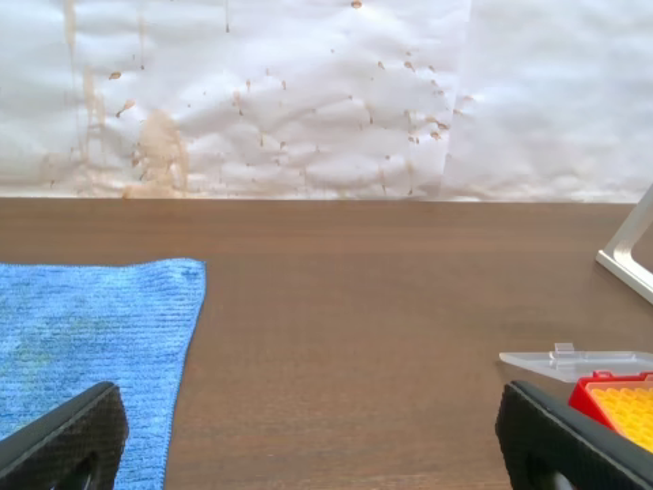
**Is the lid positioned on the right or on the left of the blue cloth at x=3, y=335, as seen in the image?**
right

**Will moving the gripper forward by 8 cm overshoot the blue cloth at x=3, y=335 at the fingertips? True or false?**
false

